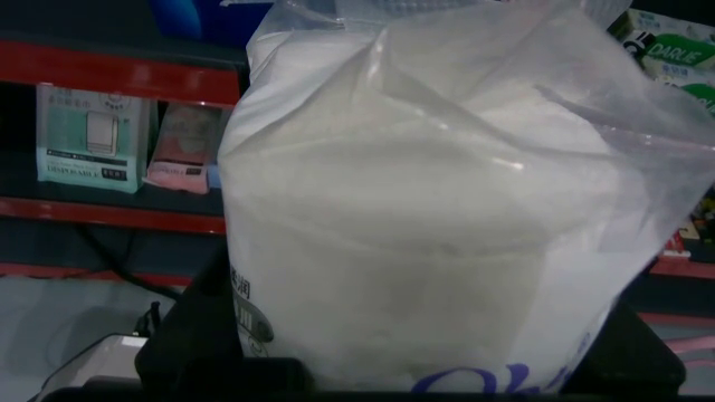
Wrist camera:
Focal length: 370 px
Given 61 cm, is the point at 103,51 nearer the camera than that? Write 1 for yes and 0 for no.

1

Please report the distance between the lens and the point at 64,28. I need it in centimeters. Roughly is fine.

approximately 34 cm

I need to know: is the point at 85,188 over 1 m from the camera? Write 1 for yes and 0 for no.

0

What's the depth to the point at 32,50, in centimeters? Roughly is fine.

approximately 34 cm

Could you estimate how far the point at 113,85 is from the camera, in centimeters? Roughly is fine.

approximately 36 cm

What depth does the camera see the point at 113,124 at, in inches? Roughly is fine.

approximately 27 in

